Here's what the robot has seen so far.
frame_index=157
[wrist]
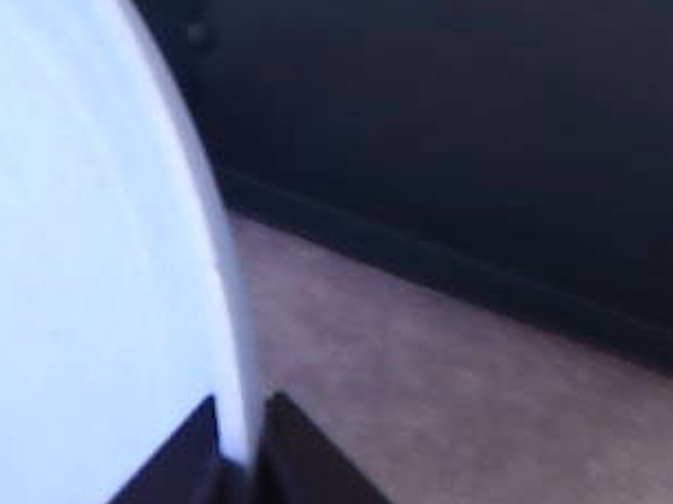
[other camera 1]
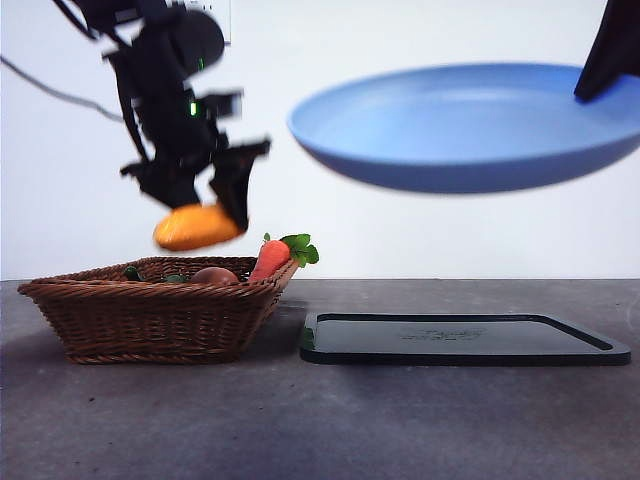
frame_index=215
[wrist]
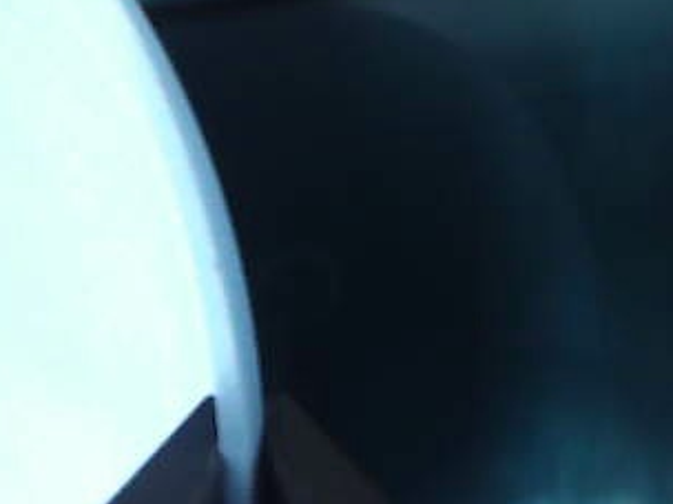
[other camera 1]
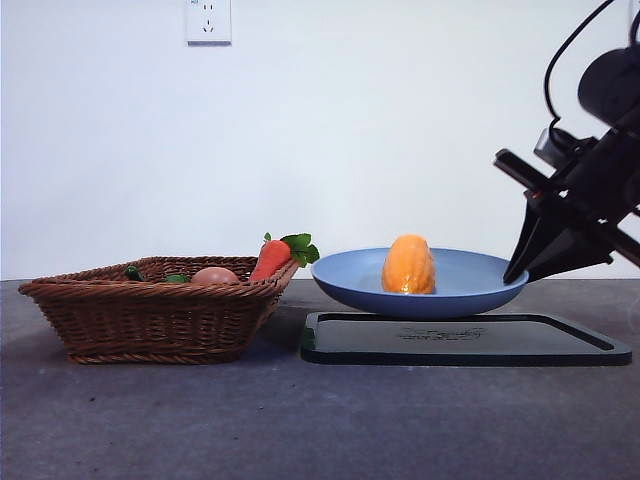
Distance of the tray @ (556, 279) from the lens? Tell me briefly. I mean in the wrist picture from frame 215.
Estimated at 0.157m.
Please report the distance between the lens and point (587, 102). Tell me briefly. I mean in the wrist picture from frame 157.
Roughly 0.318m.
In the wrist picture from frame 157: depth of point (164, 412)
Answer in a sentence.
The depth is 0.139m.
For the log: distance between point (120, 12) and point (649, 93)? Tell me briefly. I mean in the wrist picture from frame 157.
~0.246m
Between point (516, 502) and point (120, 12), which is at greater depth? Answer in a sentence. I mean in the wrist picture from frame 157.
My answer is point (516, 502).
